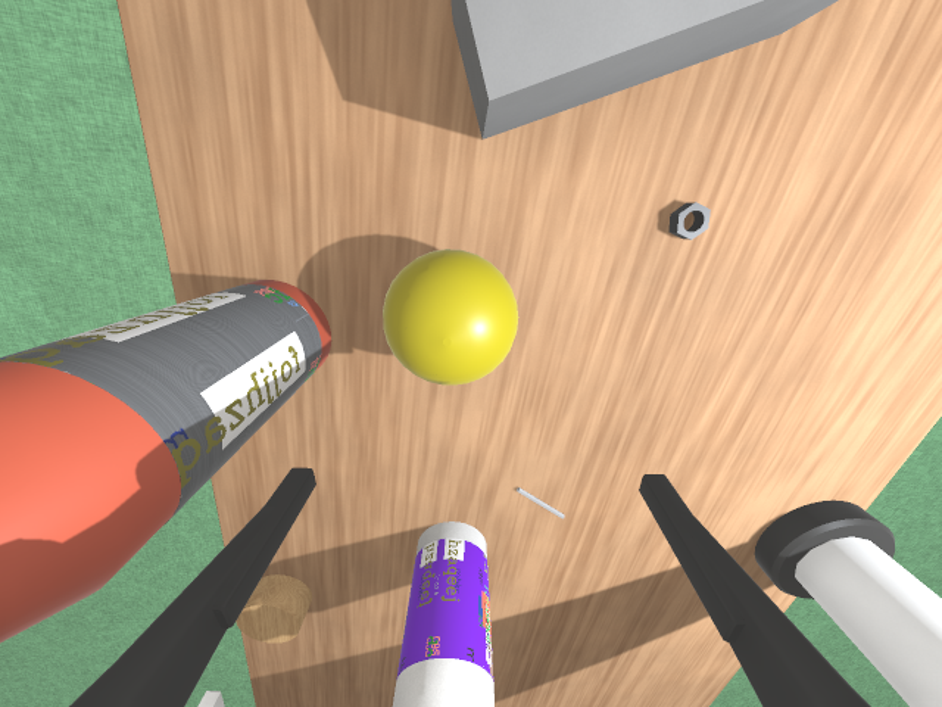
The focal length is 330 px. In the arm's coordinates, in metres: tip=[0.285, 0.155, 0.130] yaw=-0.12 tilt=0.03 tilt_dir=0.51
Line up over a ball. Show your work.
Ball: pixel (451, 317)
Where the gripper would land: (473, 381)
Error right in the image ≈ -0.010 m
Error up in the image ≈ 0.037 m
Image right, in the arm's axes = (cos(yaw), sin(yaw)) = (cos(-0.12), sin(-0.12)) = (0.993, -0.120)
Image up, in the arm's axes = (-sin(yaw), cos(yaw)) = (0.120, 0.993)
Move = error right * image right + error up * image up = -0.010 * (0.993, -0.120) + 0.037 * (0.120, 0.993) = (-0.005, 0.038) m
Goal = tip + move = (0.285, 0.155) + (-0.005, 0.038) = (0.280, 0.193) m
Length of the move = sqrt((-0.005)^2 + 0.038^2) = 0.038 m
Lined up before the move (within 0.02 m)? 0.038 >= 0.02, so no
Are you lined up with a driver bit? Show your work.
Driver bit: pixel (540, 503)
Where the gripper would land: (473, 381)
Error right in the image ≈ 0.054 m
Error up in the image ≈ -0.127 m
Image right, in the arm's axes = (cos(yaw), sin(yaw)) = (cos(-0.12), sin(-0.12)) = (0.993, -0.120)
Image up, in the arm's axes = (-sin(yaw), cos(yaw)) = (0.120, 0.993)
Move = error right * image right + error up * image up = 0.054 * (0.993, -0.120) + (-0.127) * (0.120, 0.993) = (0.038, -0.133) m
Goal = tip + move = (0.285, 0.155) + (0.038, -0.133) = (0.323, 0.022) m
Length of the move = sqrt(0.038^2 + (-0.133)^2) = 0.138 m
Lined up (within 0.02 m)? 0.138 >= 0.02, so no
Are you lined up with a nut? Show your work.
Nut: pixel (696, 224)
Where the gripper would land: (473, 381)
Error right in the image ≈ 0.120 m
Error up in the image ≈ 0.072 m
Image right, in the arm's axes = (cos(yaw), sin(yaw)) = (cos(-0.12), sin(-0.12)) = (0.993, -0.120)
Image up, in the arm's axes = (-sin(yaw), cos(yaw)) = (0.120, 0.993)
Move = error right * image right + error up * image up = 0.120 * (0.993, -0.120) + 0.072 * (0.120, 0.993) = (0.128, 0.057) m
Goal = tip + move = (0.285, 0.155) + (0.128, 0.057) = (0.413, 0.212) m
Length of the move = sqrt(0.128^2 + 0.057^2) = 0.140 m
Lined up (within 0.02 m)? 0.140 >= 0.02, so no
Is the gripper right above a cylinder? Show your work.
Cylinder: pixel (275, 609)
Where the gripper would land: (473, 381)
Error right in the image ≈ -0.157 m
Error up in the image ≈ -0.218 m
Image right, in the arm's axes = (cos(yaw), sin(yaw)) = (cos(-0.12), sin(-0.12)) = (0.993, -0.120)
Image up, in the arm's axes = (-sin(yaw), cos(yaw)) = (0.120, 0.993)
Move = error right * image right + error up * image up = -0.157 * (0.993, -0.120) + (-0.218) * (0.120, 0.993) = (-0.182, -0.198) m
Goal = tip + move = (0.285, 0.155) + (-0.182, -0.198) = (0.103, -0.043) m
Length of the move = sqrt((-0.182)^2 + (-0.198)^2) = 0.269 m
Lined up (within 0.02 m)? 0.269 >= 0.02, so no
